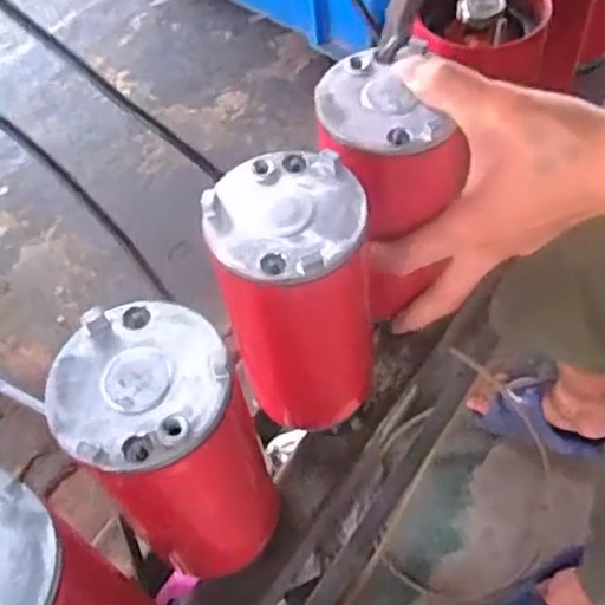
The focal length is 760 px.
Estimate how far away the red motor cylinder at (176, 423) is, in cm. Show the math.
Endpoints: (81, 319), (273, 533)
True size ≈ 14.3 cm
Size in pixels = √((273 - 81)² + (533 - 319)²) = 288 px
Depth = focal length · true size / size in pixels = 760 · 14.3 / 288 = 37.7 cm
